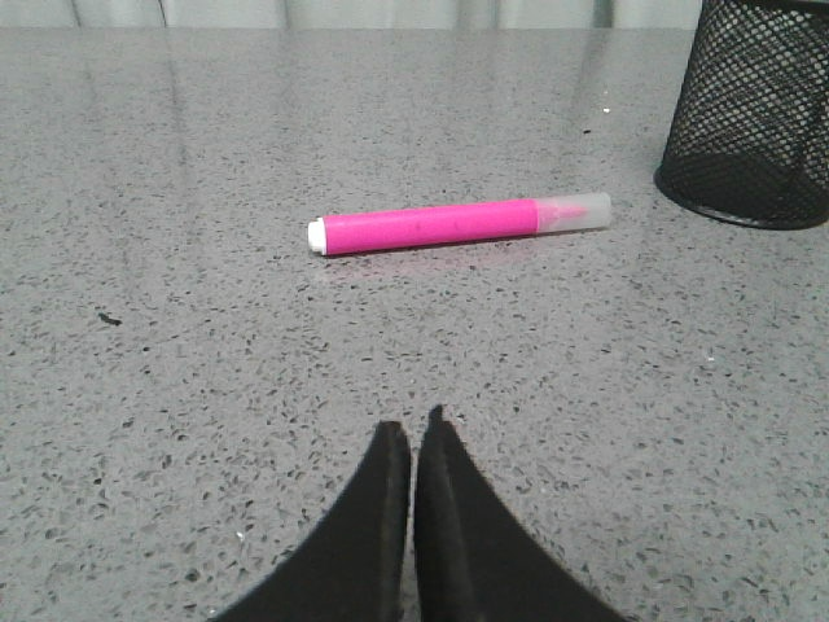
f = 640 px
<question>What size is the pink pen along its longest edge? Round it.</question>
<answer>Approximately 13 cm</answer>
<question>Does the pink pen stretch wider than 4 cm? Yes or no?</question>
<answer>No</answer>
